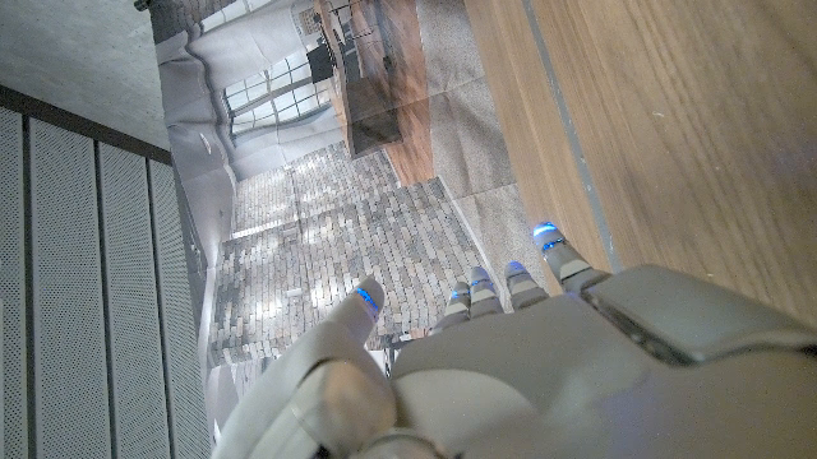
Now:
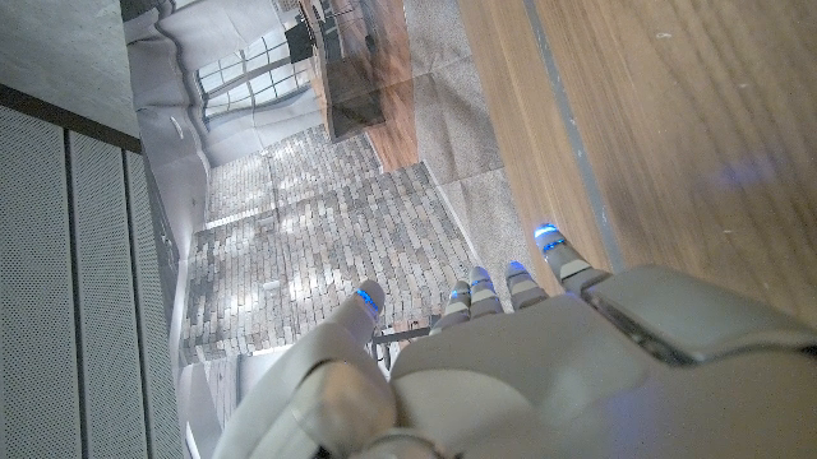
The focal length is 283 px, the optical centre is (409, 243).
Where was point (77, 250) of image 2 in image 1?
[106, 255]
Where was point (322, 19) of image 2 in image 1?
[342, 42]
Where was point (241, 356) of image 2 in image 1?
[266, 359]
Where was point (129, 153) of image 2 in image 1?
[153, 162]
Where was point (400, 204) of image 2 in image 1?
[416, 217]
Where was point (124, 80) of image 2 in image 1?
[150, 94]
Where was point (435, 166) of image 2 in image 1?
[450, 181]
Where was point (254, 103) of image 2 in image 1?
[278, 121]
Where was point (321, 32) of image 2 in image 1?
[340, 54]
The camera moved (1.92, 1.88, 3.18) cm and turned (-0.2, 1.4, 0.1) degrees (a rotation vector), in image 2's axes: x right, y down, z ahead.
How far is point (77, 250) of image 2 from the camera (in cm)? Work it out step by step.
Match in image 1: (106, 255)
Lens distortion: small
Corrected for the turn = (106, 255) rotated by (0.2, -1.4, -0.1) degrees = (91, 255)
Shift in x = 91 - 77 = 14 px
Pixels from centre = 91 - 409 = -318 px
Depth = (focal length × move right - pixels from centre × move ahead) / shift = (283 × 1.92 - (-318) × 3.18) / 14 = (543.36 - (-1011.24)) / 14 = 1554.6 / 14 = 111.0 cm
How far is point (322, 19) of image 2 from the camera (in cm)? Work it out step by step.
Match in image 1: (342, 42)
Lens distortion: small, but non-square pixels can throw off triangulation
Depth by eye ≈ 62.1 cm
